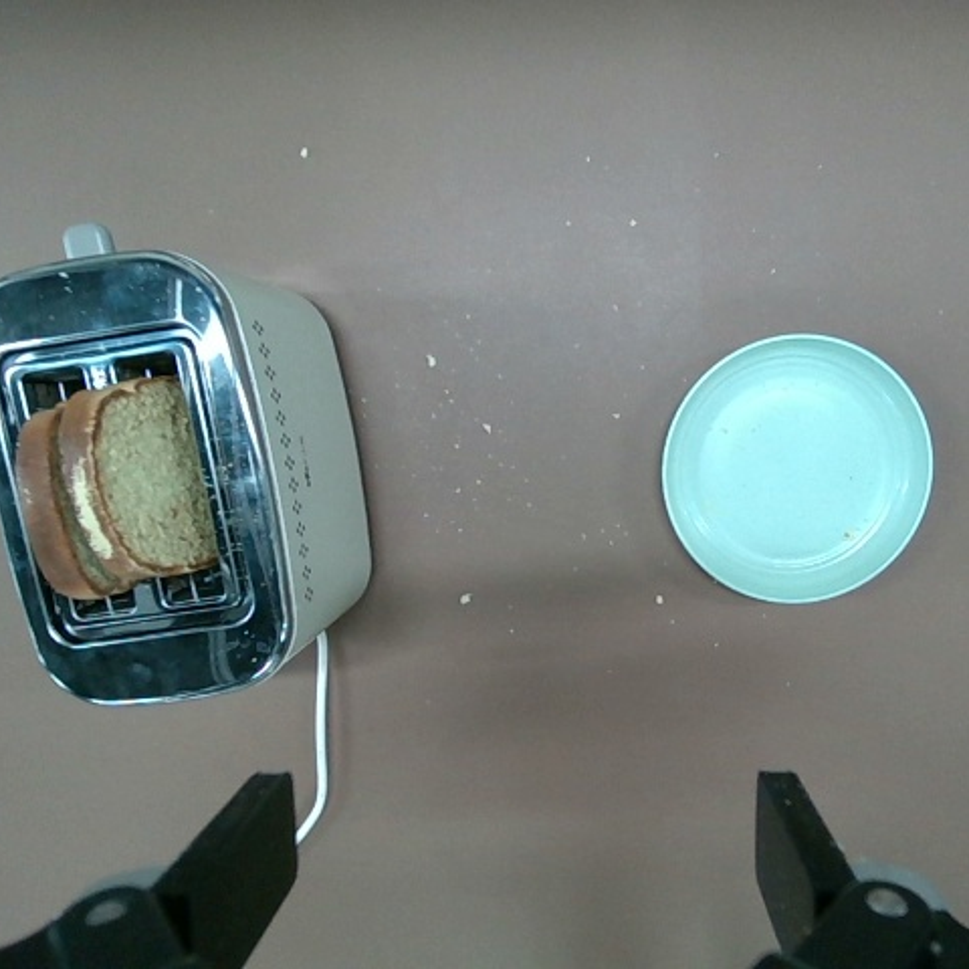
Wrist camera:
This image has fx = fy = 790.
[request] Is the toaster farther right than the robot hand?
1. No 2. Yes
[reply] 1
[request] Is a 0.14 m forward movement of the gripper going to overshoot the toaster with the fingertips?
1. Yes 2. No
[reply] 2
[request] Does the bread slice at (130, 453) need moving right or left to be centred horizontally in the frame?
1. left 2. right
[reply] 2
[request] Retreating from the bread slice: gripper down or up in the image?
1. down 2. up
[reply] 1
